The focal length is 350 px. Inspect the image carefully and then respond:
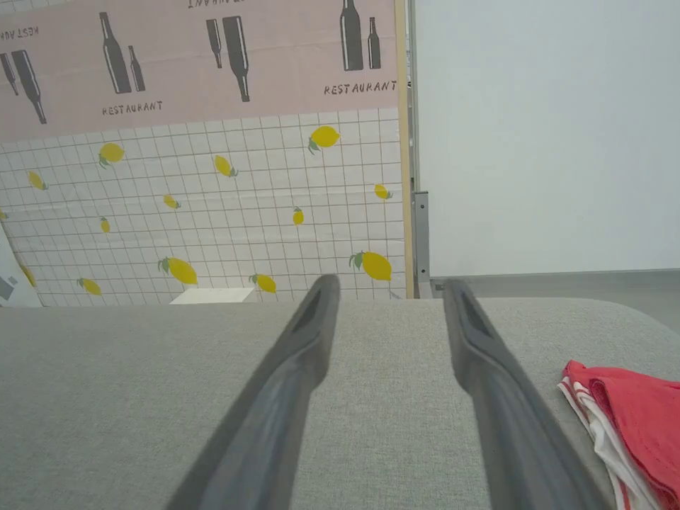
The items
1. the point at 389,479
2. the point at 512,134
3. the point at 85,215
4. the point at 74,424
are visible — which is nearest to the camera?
the point at 389,479

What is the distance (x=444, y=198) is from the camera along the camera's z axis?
1081 mm

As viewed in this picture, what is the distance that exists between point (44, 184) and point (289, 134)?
77.4 cm

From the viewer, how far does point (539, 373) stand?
1.002ft

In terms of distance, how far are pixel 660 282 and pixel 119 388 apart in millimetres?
1485

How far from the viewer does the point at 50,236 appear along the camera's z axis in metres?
1.17

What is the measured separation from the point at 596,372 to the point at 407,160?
698mm

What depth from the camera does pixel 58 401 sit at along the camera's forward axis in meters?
0.35

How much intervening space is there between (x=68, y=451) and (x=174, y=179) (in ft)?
2.77

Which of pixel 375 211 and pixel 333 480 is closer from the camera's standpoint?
pixel 333 480

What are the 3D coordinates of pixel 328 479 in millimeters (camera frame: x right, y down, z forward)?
(-8, 155, 241)

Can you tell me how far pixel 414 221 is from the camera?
110.6 cm

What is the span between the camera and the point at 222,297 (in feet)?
3.52

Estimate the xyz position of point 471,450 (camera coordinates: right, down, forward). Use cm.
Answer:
(9.5, 14.3, 24.5)

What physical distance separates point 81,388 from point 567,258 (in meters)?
1.23

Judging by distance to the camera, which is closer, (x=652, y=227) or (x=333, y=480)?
(x=333, y=480)

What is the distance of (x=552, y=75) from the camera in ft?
2.95

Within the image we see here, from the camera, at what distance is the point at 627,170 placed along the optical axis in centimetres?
94.6

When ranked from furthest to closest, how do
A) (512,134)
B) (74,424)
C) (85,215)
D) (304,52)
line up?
(85,215)
(512,134)
(304,52)
(74,424)

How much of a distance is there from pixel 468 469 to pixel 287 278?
879 millimetres

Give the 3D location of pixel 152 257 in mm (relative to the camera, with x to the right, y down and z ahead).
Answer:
(-570, 8, 1131)

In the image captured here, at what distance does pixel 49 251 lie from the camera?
1.20 meters

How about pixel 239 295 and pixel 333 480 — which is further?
pixel 239 295
